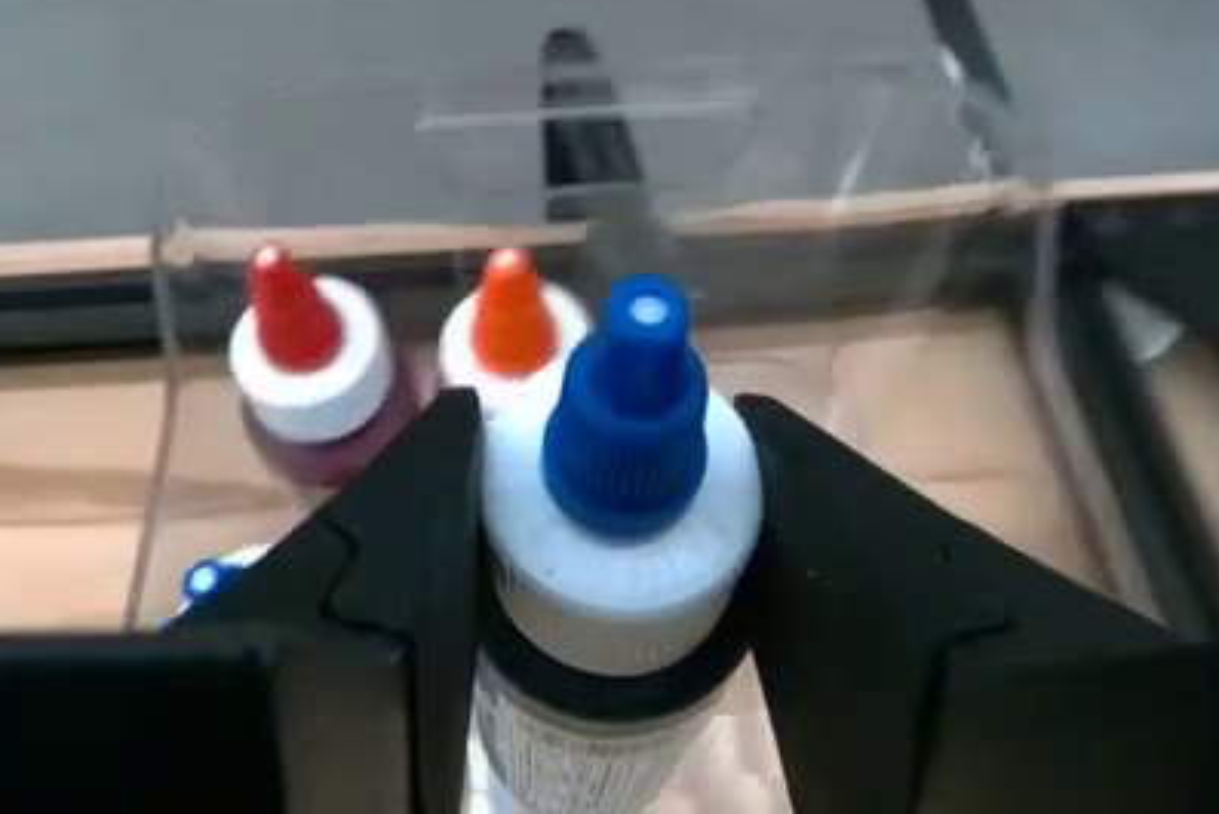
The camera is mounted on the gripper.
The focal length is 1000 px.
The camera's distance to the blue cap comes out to 86 millimetres.
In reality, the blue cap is 12 millimetres wide.
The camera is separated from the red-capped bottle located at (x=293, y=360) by 174 millimetres.
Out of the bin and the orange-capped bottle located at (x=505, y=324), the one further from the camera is the bin.
